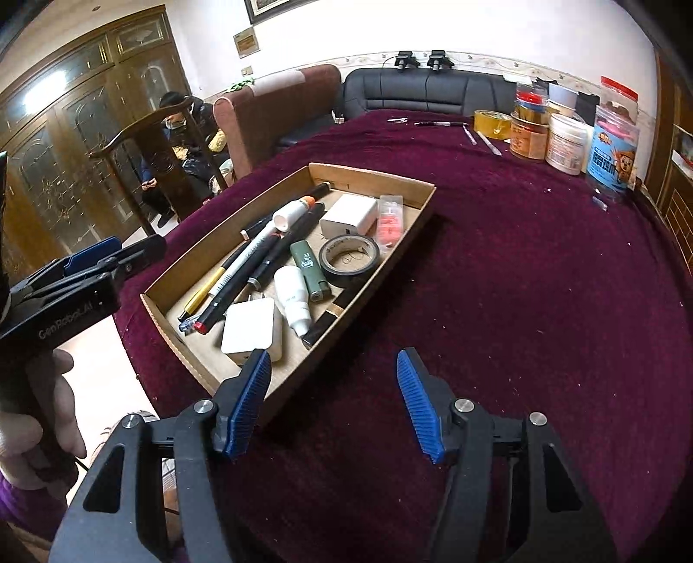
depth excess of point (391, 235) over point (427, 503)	147 mm
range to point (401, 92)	1213 mm
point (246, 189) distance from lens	430 mm
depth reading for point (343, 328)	202 mm
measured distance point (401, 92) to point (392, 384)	1605 mm
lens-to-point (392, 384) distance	176 mm
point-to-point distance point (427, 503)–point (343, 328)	142 mm
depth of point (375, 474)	136 mm
